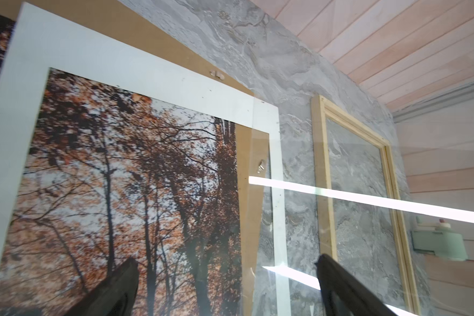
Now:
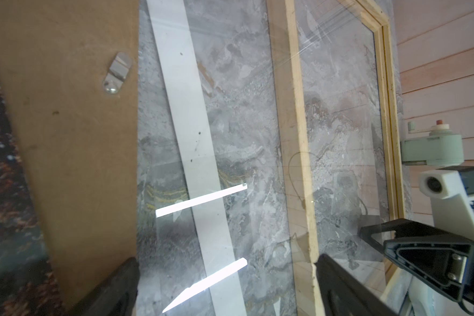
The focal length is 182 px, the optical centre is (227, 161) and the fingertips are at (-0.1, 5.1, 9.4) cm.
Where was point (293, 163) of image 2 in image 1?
[324, 221]
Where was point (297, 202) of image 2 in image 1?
[326, 246]
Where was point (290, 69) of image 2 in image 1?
[324, 168]
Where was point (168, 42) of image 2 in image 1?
[275, 155]
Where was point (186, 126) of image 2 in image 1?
[275, 190]
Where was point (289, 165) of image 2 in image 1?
[322, 221]
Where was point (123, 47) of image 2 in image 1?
[263, 157]
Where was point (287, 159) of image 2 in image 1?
[320, 218]
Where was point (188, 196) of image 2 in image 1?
[273, 222]
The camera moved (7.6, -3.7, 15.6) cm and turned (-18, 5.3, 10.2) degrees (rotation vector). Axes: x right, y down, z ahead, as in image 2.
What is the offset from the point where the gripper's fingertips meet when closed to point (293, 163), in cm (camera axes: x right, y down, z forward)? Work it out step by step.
In image 1: (324, 221)
Lens distortion: small, but non-square pixels can throw off triangulation
Estimated depth ~ 16.5 cm
Right of the camera = (x - centre x) * depth / focal length = (293 - 227) * 16.5 / 182 = 6.0 cm
Down from the camera = (y - centre y) * depth / focal length = (163 - 161) * 16.5 / 182 = 0.2 cm
Offset = (right, down, depth) - fingertips = (6.0, 0.2, 16.5) - (-0.1, 5.1, 9.4) = (6.1, -4.9, 7.1) cm
Between the fingers? no
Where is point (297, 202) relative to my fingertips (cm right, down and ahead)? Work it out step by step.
In image 1: (326, 246)
Lens distortion: small, but non-square pixels can throw off triangulation
Estimated depth ~ 16.6 cm
Right of the camera ~ 6.4 cm
Down from the camera ~ 3.5 cm
Offset = (right, down, depth) - fingertips = (6.4, 3.5, 16.6) - (-0.1, 5.1, 9.4) = (6.5, -1.6, 7.2) cm
Between the fingers? no
